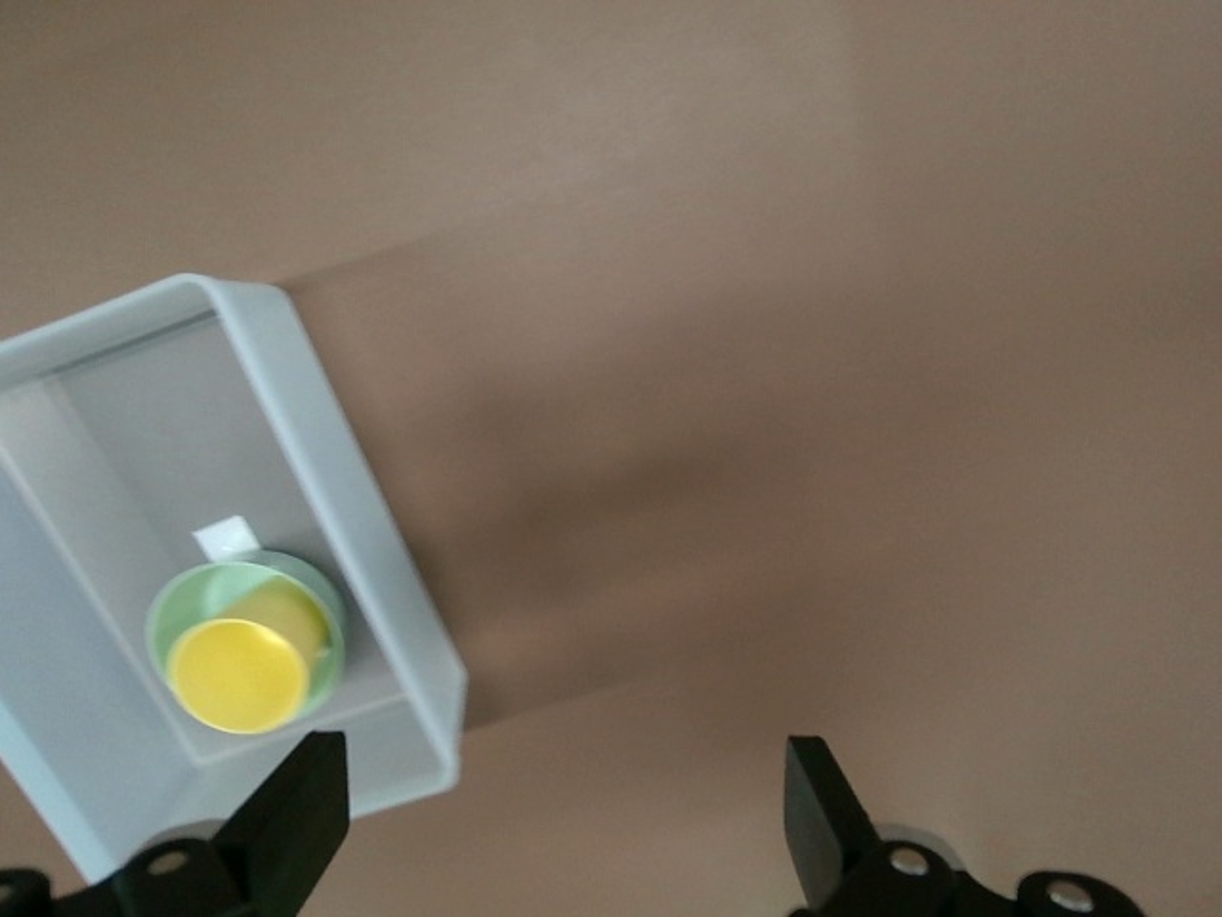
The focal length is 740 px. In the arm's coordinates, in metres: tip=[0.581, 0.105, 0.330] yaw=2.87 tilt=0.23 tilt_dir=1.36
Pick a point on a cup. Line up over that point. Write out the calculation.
Cup: at (241, 671)
Where the gripper would land: (591, 399)
Offset right in the picture ≈ -0.202 m
Offset up in the picture ≈ -0.127 m
Picture right, in the arm's axes = (cos(yaw), sin(yaw)) = (cos(2.87), sin(2.87)) = (-0.963, 0.268)
Picture up, in the arm's axes = (-sin(yaw), cos(yaw)) = (-0.268, -0.963)
Move = offset right * picture right + offset up * picture up = -0.202 * (-0.963, 0.268) + (-0.127) * (-0.268, -0.963) = (0.229, 0.068) m
New position = tip + move = (0.581, 0.105) + (0.229, 0.068) = (0.810, 0.173) m
Length of the move = sqrt(0.229^2 + 0.068^2) = 0.239 m
Lined up to begin with (within 0.02 m)? 0.239 >= 0.02, so no
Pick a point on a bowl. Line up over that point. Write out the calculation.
Bowl: at (189, 608)
Where the gripper would land: (591, 399)
Offset right in the picture ≈ -0.247 m
Offset up in the picture ≈ -0.105 m
Picture right, in the arm's axes = (cos(yaw), sin(yaw)) = (cos(2.87), sin(2.87)) = (-0.963, 0.268)
Picture up, in the arm's axes = (-sin(yaw), cos(yaw)) = (-0.268, -0.963)
Move = offset right * picture right + offset up * picture up = -0.247 * (-0.963, 0.268) + (-0.105) * (-0.268, -0.963) = (0.266, 0.035) m
New position = tip + move = (0.581, 0.105) + (0.266, 0.035) = (0.847, 0.140) m
Length of the move = sqrt(0.266^2 + 0.035^2) = 0.268 m
Lined up to begin with (within 0.02 m)? 0.268 >= 0.02, so no
